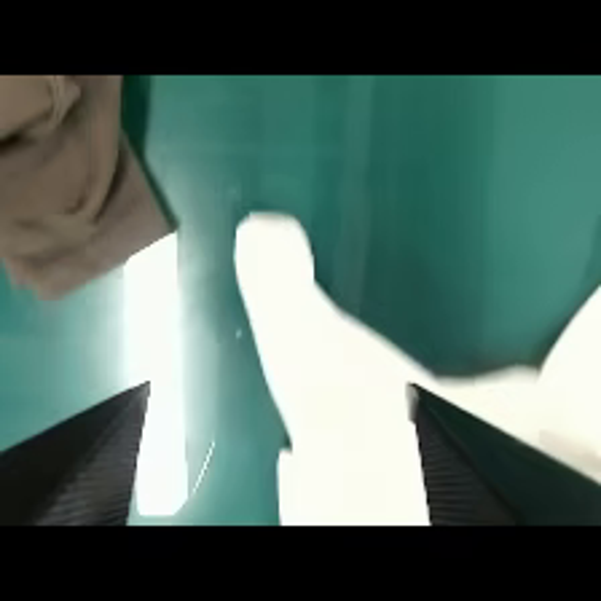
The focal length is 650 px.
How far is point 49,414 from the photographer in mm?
365

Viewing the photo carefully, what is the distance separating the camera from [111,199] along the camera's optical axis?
33.9cm

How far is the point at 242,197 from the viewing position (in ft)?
1.159

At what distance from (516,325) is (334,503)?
0.142m

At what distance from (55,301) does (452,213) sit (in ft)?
0.734

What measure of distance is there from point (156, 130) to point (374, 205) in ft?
0.408

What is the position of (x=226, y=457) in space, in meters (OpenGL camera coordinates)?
(-0.030, -0.083, -0.366)

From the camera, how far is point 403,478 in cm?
35.8

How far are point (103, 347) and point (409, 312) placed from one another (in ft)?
0.562

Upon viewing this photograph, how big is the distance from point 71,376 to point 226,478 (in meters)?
0.105

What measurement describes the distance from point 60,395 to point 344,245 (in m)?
0.181

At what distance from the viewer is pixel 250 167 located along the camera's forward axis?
0.351 meters

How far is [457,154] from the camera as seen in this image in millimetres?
348

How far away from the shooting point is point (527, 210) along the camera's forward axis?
0.353 m

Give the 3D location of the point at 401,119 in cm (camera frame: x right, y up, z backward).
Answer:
(6.5, 10.3, -34.5)

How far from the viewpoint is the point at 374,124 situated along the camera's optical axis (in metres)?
0.346

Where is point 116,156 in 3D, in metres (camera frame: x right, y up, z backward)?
(-0.084, 0.079, -0.332)

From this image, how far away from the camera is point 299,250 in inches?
13.75
